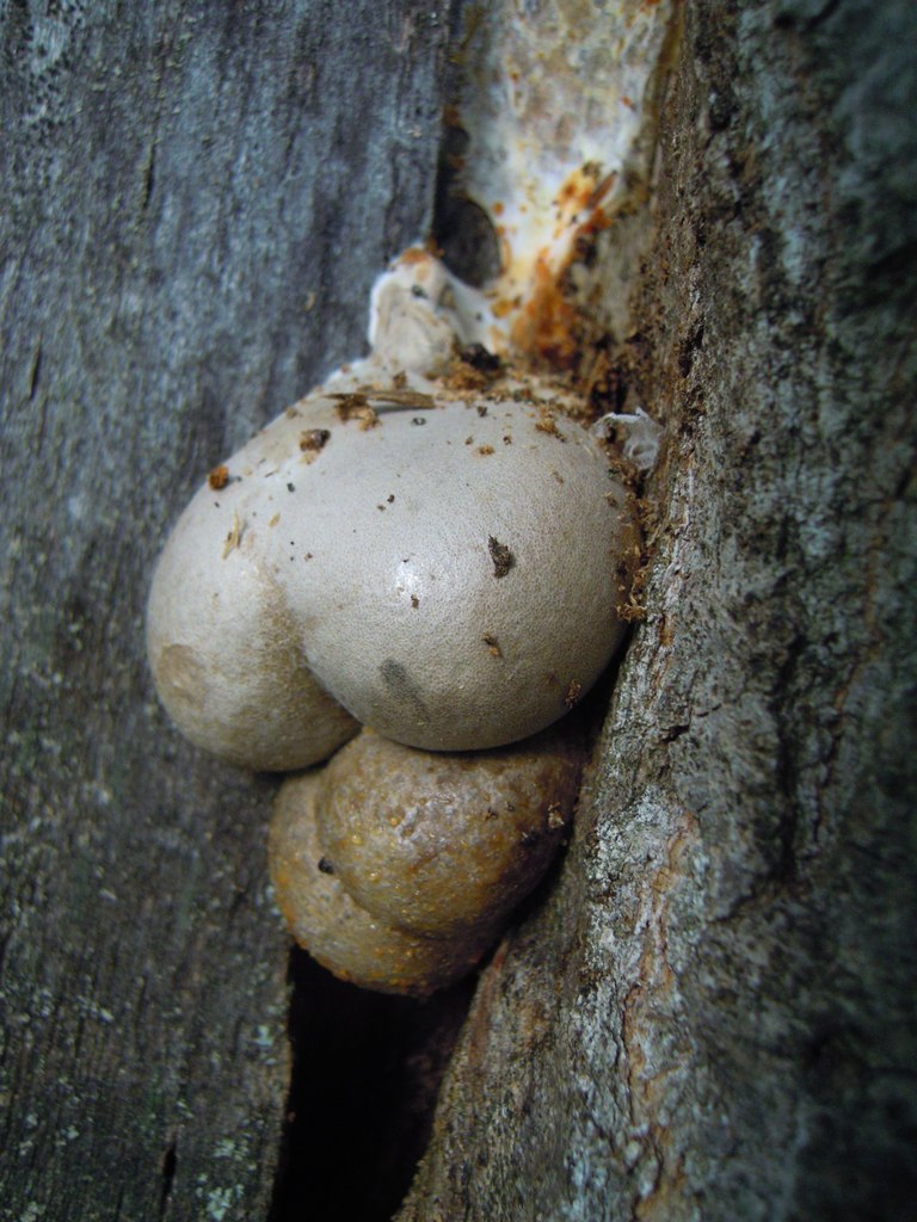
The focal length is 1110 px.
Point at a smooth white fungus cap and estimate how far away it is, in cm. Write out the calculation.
Position in the image: (391, 580)
Edges: (152, 647), (628, 514)
Span in the image = √((628 − 152)² + (647 − 514)²) = 494 px
Physical span ≈ 5.2 cm
Depth = focal length × physical span / span in the image = 1110 × 5.2 / 494 = 11.7 cm
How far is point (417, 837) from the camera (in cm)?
12.0
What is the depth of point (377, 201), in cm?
15.1
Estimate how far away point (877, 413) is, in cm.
9.0
